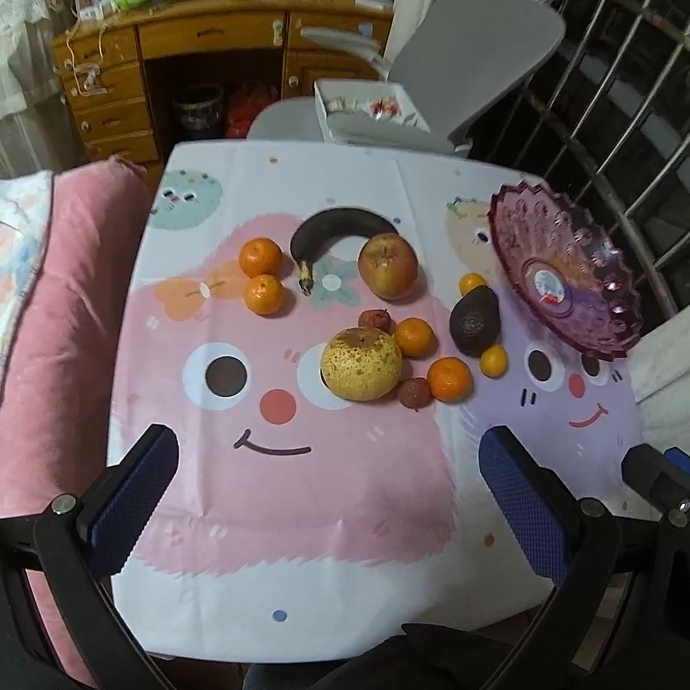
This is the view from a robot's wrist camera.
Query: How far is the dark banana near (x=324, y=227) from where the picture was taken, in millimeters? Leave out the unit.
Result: 397
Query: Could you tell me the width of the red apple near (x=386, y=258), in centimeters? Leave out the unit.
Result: 6.4
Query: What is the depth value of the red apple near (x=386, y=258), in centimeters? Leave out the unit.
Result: 35.0
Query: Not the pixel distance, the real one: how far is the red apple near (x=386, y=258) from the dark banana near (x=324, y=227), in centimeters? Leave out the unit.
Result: 8.9
